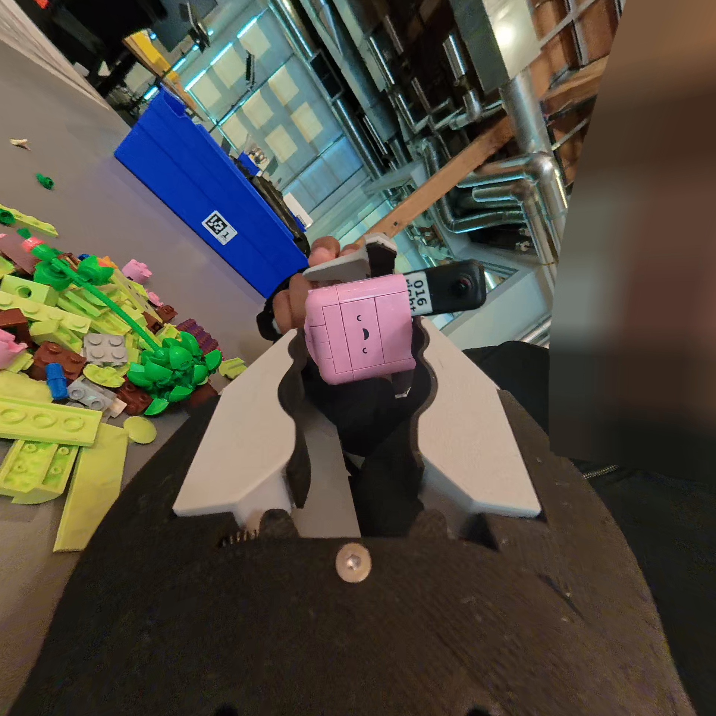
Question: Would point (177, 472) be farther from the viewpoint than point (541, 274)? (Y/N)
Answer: N.

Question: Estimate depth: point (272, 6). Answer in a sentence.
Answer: The distance between the lens and point (272, 6) is 189.8 in.

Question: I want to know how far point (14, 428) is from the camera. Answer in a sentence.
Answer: The scene depth at point (14, 428) is 4.0 in.

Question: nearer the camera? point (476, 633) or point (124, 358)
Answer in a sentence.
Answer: Weighing point (476, 633) against point (124, 358) for camera distance, the nearer is point (476, 633).

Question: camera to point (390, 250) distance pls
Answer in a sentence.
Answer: Point (390, 250) lies at roughly 6.1 in from the camera.

